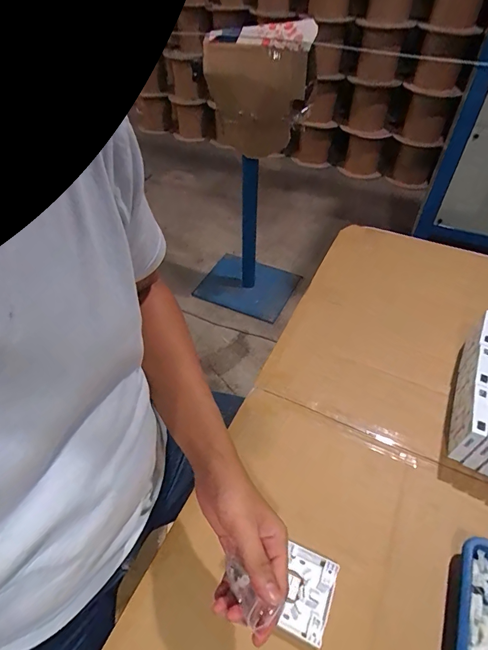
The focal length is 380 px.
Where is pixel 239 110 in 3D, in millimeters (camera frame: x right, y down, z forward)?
(-15, -689, 1209)

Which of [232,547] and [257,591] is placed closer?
[257,591]

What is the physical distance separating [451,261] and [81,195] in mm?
878

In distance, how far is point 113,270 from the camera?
0.298m

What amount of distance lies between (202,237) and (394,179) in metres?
1.347

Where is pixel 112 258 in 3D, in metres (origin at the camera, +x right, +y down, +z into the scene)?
(-0.103, -0.052, 0.296)

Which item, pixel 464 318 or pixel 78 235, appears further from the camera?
pixel 464 318

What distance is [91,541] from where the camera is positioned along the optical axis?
328 mm

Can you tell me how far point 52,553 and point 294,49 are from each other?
4.013 feet

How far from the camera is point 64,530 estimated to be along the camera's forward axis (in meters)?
0.296

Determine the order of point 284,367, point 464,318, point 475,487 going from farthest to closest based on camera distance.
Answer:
1. point 464,318
2. point 284,367
3. point 475,487

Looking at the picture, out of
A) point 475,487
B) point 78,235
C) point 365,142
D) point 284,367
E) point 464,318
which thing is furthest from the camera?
point 365,142

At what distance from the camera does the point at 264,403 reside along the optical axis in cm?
63.7

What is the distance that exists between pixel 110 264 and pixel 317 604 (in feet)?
1.464

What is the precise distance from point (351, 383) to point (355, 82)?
202.0cm

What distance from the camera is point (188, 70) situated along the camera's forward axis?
7.837 ft

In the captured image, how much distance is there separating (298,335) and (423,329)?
266 mm

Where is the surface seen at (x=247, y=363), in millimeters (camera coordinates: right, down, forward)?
(13, 163, 1600)

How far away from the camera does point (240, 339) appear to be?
1661 millimetres

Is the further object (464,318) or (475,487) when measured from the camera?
(464,318)

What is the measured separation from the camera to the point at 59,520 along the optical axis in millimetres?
291

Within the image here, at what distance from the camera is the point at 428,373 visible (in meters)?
0.677

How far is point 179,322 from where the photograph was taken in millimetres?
471
